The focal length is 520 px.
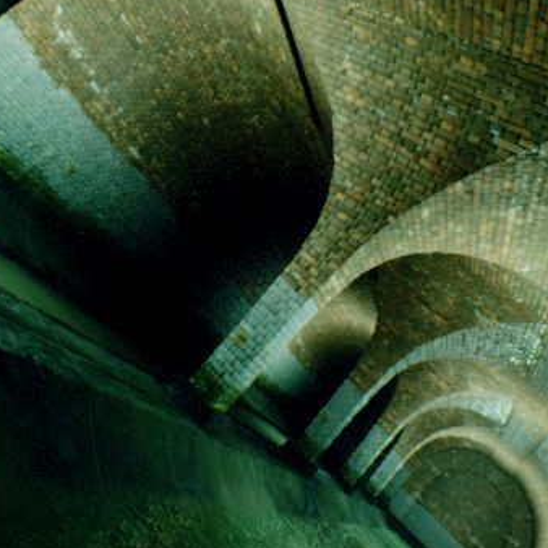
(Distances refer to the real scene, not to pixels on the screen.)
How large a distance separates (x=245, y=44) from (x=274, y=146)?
9.19 feet

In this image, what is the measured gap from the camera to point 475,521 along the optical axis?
2276 cm

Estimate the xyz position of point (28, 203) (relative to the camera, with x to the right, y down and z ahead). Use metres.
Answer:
(-4.13, -1.21, 8.37)

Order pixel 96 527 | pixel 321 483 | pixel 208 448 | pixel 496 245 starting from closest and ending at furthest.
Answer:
1. pixel 96 527
2. pixel 208 448
3. pixel 496 245
4. pixel 321 483

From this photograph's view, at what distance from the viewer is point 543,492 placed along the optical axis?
17870 mm

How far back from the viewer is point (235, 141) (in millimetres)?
10288

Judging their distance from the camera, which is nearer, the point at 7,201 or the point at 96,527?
the point at 96,527

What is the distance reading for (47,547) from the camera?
105 inches

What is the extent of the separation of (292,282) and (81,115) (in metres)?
4.74

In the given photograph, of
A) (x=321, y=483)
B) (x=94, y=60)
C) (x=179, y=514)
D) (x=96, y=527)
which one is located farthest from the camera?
(x=321, y=483)

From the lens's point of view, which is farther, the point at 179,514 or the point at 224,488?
the point at 224,488

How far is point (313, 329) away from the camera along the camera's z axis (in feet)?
66.8

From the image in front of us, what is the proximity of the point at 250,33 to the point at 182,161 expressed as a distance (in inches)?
139

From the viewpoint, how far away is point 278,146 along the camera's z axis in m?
10.3

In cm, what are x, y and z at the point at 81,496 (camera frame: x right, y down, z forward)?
(-114, 128, 324)

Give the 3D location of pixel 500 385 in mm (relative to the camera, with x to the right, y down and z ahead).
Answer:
(5240, 2448, 13096)

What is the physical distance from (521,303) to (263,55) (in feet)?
18.4

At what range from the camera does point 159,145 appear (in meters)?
9.65

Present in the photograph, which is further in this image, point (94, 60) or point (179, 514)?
point (94, 60)

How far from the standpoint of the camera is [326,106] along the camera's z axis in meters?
7.38

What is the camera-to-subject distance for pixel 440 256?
9.35 m

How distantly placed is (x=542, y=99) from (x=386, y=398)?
22103 millimetres

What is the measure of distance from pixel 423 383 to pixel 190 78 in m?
10.3
